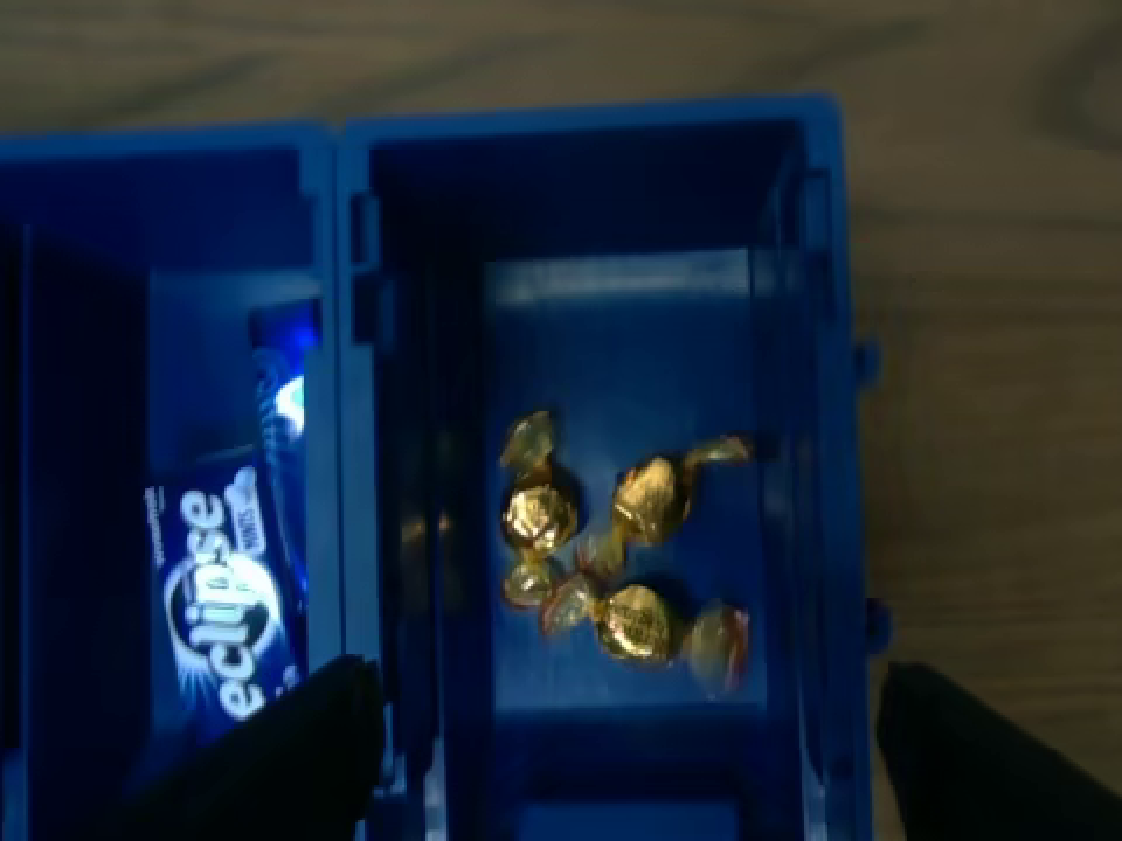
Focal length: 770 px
A gripper closing on the gold candy at pixel (716, 650) needs an opening of about 18 millimeters.
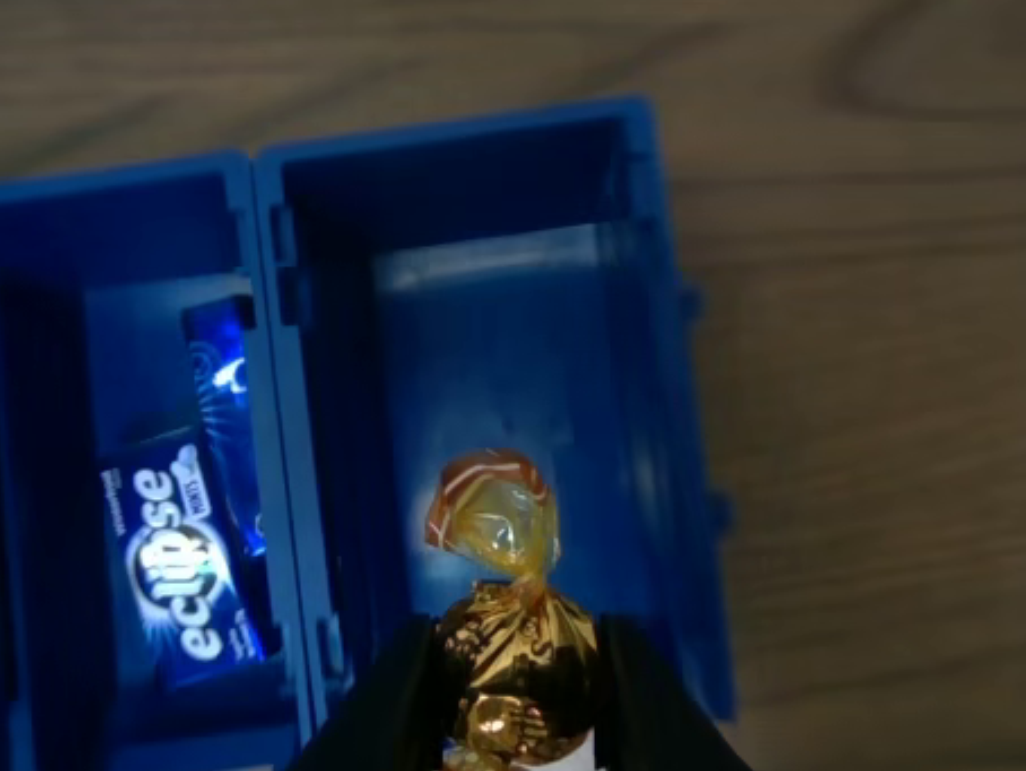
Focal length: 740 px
A gripper closing on the blue shiny candy packet at pixel (159, 484) needs an opening of about 36 millimeters.
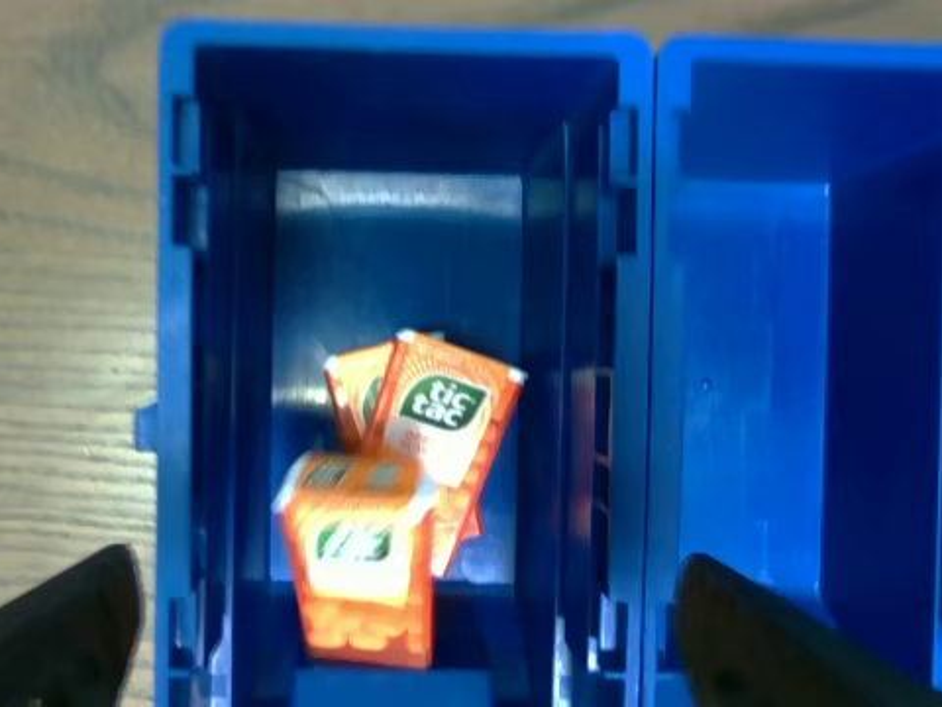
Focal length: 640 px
A gripper closing on the orange box at pixel (354, 503) needs an opening of about 34 millimeters.
